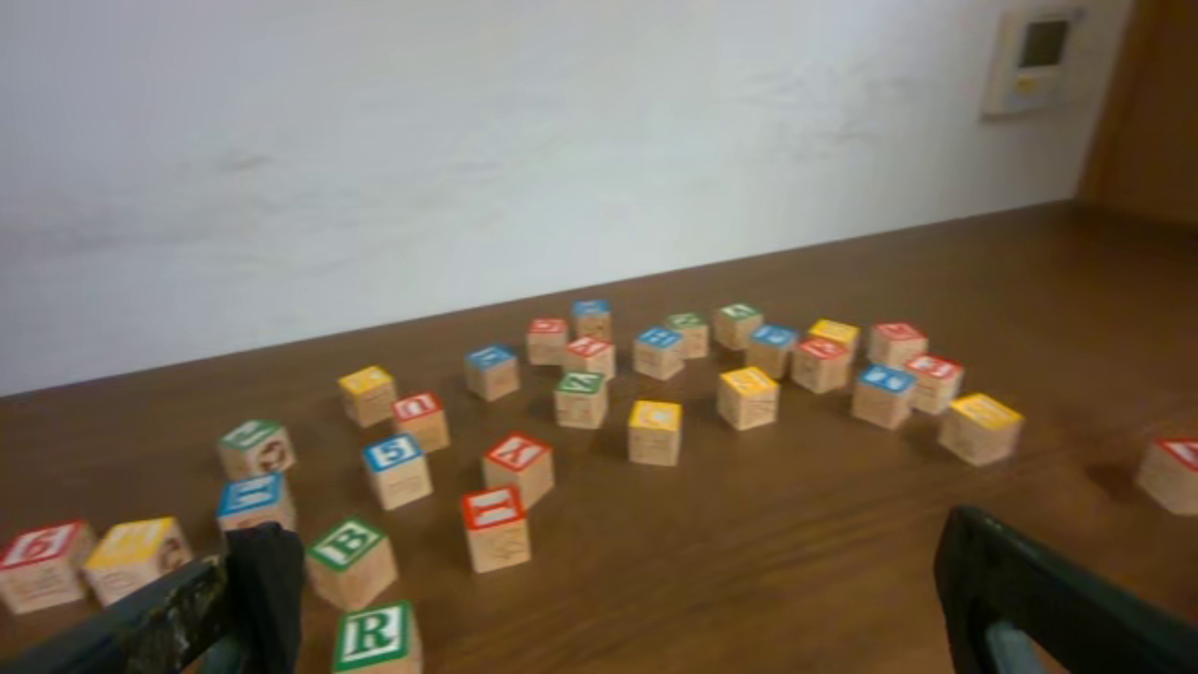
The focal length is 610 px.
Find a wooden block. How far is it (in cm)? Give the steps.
Pixel: (43, 558)
Opposite edges: (39, 530), (55, 605)
Apparent span = √((55 - 39)² + (605 - 530)²) = 77 px
True span ≈ 4.0 cm
Depth = focal length · true span / apparent span = 610 · 4.0 / 77 = 31.7 cm
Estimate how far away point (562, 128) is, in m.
0.599
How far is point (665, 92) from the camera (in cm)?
62.5
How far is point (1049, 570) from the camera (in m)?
0.070
